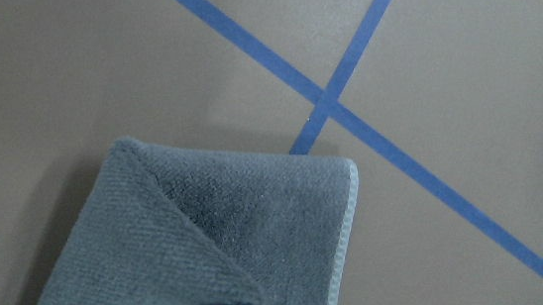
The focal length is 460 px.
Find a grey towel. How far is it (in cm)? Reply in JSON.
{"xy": [184, 235], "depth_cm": 18.2}
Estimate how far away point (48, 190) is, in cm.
20.6
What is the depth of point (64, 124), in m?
0.210
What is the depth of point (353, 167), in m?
0.226
